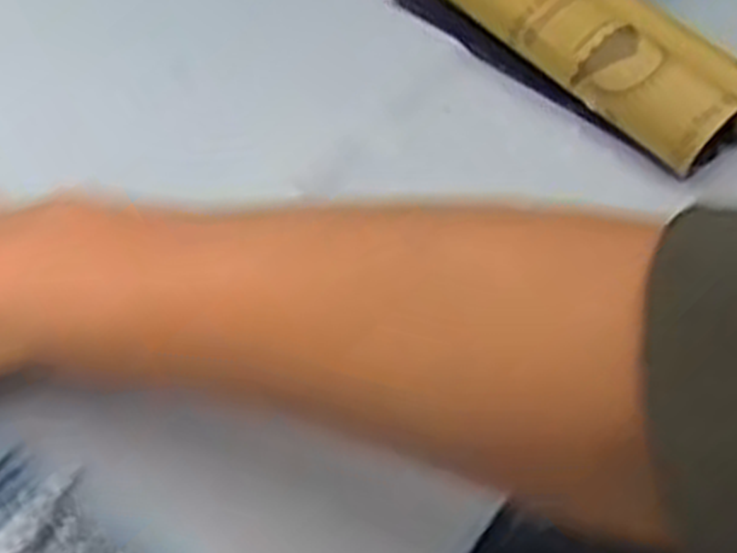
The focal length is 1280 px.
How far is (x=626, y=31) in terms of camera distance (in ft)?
1.717

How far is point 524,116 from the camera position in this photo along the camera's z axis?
52.1 cm

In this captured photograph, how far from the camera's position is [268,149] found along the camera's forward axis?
505mm

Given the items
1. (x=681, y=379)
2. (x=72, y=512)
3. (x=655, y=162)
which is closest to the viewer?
(x=681, y=379)

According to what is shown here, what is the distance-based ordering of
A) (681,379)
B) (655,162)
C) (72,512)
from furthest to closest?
(655,162), (72,512), (681,379)

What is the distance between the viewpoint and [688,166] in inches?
19.68

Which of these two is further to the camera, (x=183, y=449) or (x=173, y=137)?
(x=173, y=137)

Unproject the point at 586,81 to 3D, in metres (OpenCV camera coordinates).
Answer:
(0.086, -0.078, 0.514)

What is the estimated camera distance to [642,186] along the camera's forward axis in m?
0.508

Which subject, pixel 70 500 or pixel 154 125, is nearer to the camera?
pixel 70 500

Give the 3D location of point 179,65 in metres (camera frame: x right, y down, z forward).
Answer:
(-0.079, -0.089, 0.536)

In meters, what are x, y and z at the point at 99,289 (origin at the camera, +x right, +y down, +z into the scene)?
(-0.069, 0.003, 0.325)

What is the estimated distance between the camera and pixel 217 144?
1.669 feet

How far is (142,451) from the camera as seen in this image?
372mm

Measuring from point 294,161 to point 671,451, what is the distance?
274 millimetres

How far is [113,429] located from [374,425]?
0.102m

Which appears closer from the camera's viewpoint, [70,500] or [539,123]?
[70,500]

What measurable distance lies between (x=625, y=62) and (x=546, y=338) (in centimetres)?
25.9

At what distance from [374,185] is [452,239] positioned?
0.201 metres

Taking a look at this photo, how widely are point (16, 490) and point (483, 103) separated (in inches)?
10.07

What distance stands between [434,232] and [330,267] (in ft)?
0.086

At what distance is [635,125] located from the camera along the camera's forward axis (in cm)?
50.9

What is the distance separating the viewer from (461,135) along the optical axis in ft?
1.678
